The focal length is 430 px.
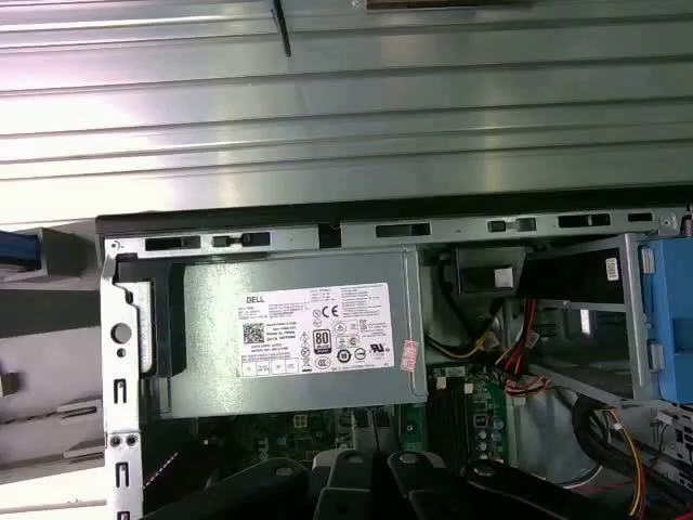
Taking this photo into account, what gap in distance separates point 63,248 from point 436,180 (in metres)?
0.32

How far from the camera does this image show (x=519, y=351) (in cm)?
31.8

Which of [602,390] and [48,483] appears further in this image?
[48,483]

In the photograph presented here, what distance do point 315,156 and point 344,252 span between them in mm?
194

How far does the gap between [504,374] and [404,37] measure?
307 mm

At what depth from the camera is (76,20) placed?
38.4cm

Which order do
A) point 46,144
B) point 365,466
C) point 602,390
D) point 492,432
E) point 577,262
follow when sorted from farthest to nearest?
point 46,144 → point 492,432 → point 577,262 → point 602,390 → point 365,466

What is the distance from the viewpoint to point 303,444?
1.139ft

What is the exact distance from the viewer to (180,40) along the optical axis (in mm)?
386

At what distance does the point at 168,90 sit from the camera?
383 millimetres

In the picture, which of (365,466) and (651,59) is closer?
(365,466)

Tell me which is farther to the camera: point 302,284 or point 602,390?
point 602,390

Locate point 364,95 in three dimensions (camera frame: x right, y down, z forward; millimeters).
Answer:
(16, -154, 388)

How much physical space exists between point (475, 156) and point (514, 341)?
0.17 metres

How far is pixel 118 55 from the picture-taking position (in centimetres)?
38.3

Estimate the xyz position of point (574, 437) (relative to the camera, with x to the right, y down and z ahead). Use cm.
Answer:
(20.0, 15.0, 37.1)

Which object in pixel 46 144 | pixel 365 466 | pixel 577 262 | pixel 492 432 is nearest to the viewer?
pixel 365 466

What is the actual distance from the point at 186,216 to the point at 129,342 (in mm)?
65

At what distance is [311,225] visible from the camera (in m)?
0.21

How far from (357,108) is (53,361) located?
34.3 cm

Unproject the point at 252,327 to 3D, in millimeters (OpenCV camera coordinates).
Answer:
(-47, 31, 215)

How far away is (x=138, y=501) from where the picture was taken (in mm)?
194

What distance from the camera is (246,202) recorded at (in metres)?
0.38
